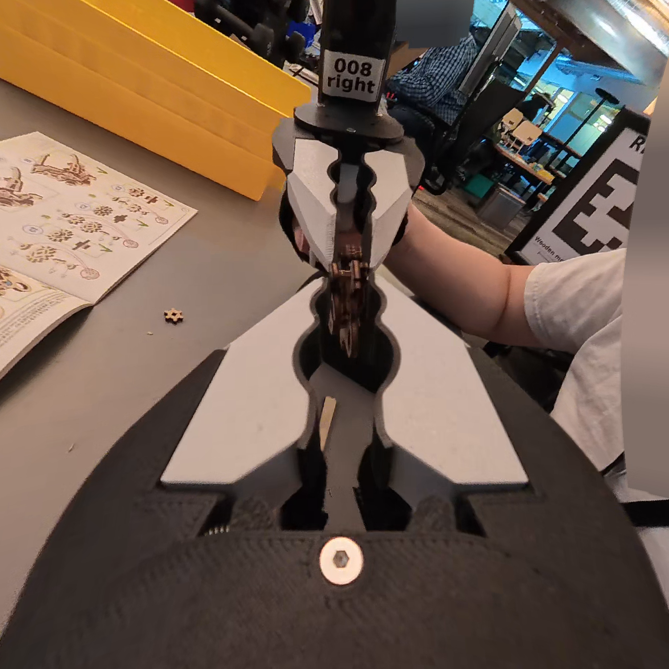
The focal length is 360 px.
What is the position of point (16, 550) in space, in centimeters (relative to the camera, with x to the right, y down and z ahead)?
(-11.8, 8.0, 14.7)

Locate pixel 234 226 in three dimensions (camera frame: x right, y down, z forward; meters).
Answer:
(-0.097, -0.109, 0.358)

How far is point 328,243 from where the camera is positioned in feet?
0.515

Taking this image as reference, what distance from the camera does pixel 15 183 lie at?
26.2cm

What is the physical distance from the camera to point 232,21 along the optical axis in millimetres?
793

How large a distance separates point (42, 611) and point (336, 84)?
0.902 ft

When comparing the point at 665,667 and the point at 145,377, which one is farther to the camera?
the point at 145,377

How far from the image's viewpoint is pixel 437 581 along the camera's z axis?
0.050 metres

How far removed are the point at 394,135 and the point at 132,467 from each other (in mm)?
226

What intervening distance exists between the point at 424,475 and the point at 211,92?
384mm

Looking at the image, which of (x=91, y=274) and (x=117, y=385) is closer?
(x=117, y=385)

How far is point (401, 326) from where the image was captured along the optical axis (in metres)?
0.103

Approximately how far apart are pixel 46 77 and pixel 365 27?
319 mm

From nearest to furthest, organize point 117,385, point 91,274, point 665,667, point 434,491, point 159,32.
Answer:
point 665,667, point 434,491, point 117,385, point 91,274, point 159,32

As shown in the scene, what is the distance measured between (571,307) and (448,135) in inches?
63.50

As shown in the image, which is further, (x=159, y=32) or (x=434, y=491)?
(x=159, y=32)

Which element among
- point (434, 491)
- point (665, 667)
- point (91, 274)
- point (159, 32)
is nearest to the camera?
point (665, 667)

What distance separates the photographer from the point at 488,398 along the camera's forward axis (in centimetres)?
7.9

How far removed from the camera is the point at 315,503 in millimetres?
209

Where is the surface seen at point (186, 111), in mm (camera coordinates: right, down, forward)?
(-142, -218, 342)

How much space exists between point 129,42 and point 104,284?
0.232m

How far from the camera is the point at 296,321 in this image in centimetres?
10.7

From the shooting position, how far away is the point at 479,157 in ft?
13.567
